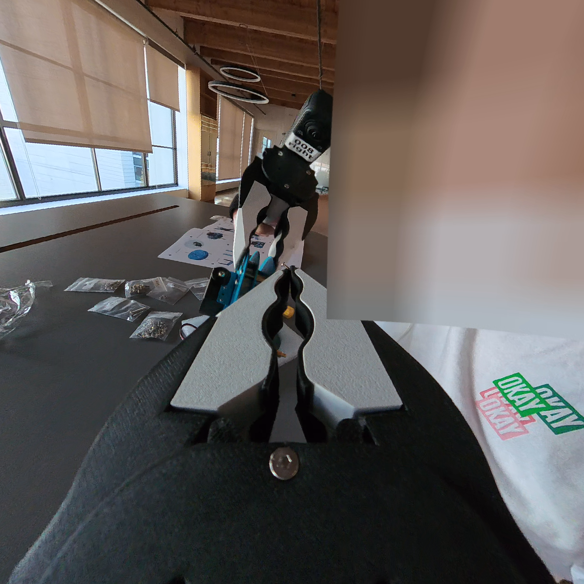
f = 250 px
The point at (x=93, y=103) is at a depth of 138.6 inches.
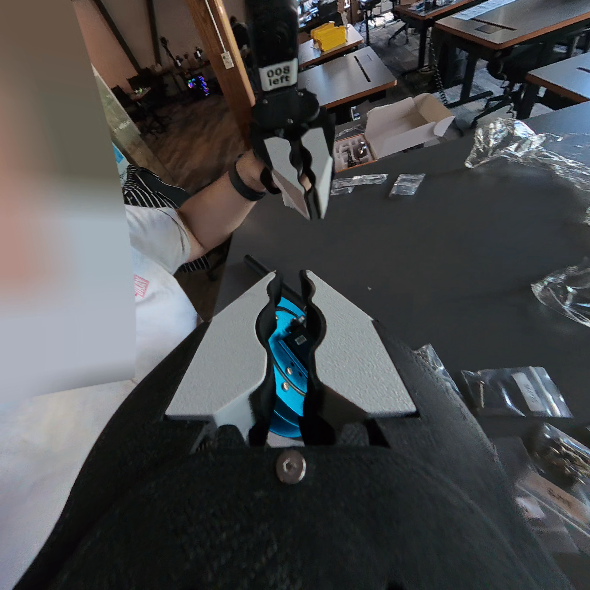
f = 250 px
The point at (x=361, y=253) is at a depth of 13.8 inches.
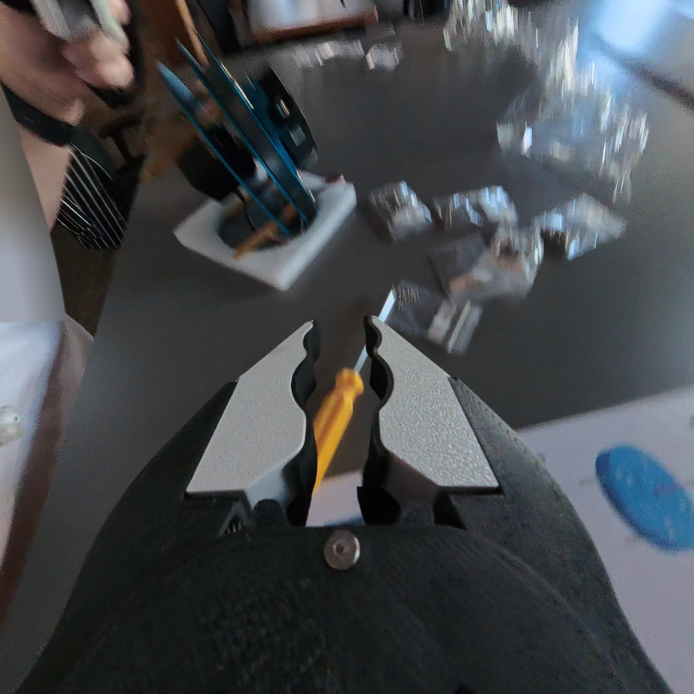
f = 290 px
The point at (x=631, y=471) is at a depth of 5.9 inches.
